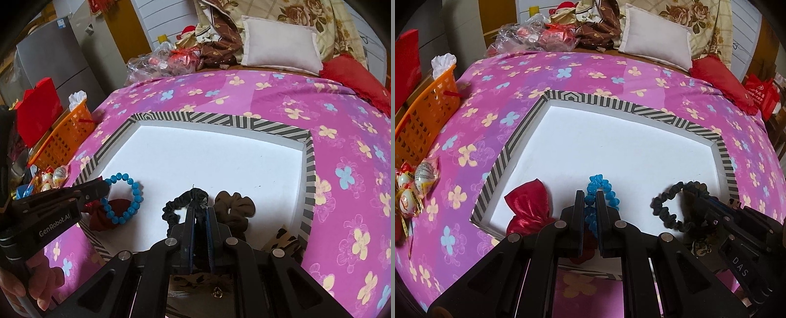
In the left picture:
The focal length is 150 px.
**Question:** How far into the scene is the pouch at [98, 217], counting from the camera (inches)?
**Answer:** around 6.2 inches

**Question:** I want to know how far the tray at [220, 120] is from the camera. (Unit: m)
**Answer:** around 0.205 metres

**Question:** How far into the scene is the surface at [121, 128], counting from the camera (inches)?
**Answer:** around 10.8 inches

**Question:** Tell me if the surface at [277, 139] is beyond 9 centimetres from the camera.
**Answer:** yes

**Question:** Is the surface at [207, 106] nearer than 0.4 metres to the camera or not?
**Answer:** yes

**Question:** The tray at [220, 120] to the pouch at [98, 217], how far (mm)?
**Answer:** around 213 millimetres

